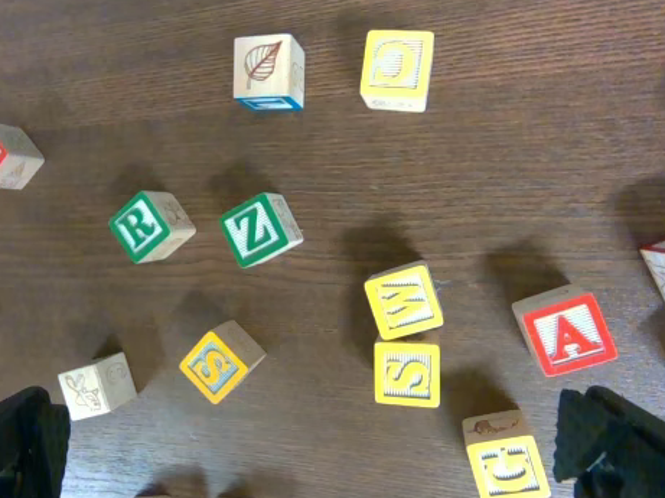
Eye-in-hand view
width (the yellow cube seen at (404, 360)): 3.0 centimeters
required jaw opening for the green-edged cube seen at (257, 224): 3.5 centimeters
